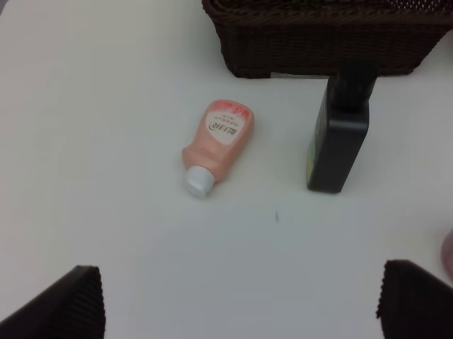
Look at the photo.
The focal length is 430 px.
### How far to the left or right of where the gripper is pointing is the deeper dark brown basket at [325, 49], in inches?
Something like 4.2 inches to the right.

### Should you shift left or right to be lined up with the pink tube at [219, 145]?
Easy: left.

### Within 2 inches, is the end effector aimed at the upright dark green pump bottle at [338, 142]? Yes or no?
no

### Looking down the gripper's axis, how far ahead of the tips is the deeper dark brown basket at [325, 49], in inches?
15.8 inches from the fingertips.

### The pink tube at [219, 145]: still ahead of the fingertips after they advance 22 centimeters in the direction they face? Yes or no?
yes

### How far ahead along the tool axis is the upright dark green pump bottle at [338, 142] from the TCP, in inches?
9.4 inches more.

